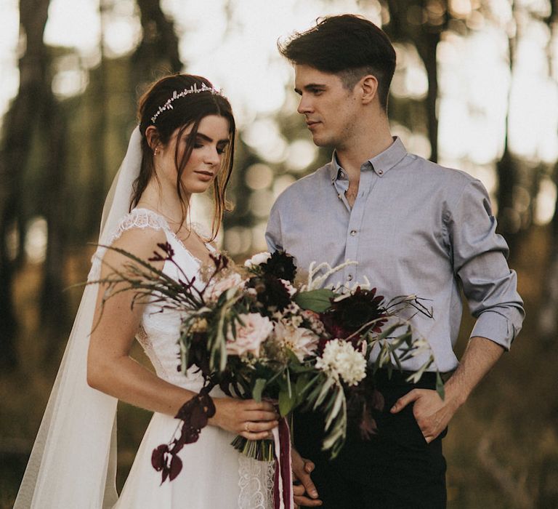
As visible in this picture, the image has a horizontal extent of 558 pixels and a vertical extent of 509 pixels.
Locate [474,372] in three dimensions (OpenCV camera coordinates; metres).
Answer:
(0.82, 0.50, 3.11)

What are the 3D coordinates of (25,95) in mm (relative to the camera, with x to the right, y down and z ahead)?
(-3076, -1923, 8945)

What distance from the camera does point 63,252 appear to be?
546 inches

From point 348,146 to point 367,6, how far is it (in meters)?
6.99

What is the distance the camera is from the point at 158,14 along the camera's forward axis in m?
9.34

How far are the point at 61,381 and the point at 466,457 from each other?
5.51 metres

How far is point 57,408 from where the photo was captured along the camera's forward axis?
3244 millimetres

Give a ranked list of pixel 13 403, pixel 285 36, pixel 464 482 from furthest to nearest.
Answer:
pixel 13 403
pixel 464 482
pixel 285 36

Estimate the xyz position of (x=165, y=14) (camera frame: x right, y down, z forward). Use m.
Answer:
(-1.48, -3.13, 9.64)

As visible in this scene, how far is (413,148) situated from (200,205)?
6113 millimetres

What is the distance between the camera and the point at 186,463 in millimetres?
2992

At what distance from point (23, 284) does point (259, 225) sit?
57.8 feet

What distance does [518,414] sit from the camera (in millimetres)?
9586

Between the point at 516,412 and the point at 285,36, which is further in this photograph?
the point at 516,412

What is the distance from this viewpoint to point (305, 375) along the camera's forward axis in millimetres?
2572

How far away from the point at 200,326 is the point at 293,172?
3112 centimetres

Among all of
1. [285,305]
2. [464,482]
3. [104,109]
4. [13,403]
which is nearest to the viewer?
[285,305]

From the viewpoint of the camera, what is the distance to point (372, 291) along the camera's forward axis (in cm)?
268

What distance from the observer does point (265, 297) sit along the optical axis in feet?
8.34

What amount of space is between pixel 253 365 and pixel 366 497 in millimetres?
992

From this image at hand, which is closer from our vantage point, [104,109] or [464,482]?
[464,482]

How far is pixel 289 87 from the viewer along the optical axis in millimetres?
18516

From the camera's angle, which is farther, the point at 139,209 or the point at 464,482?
the point at 464,482
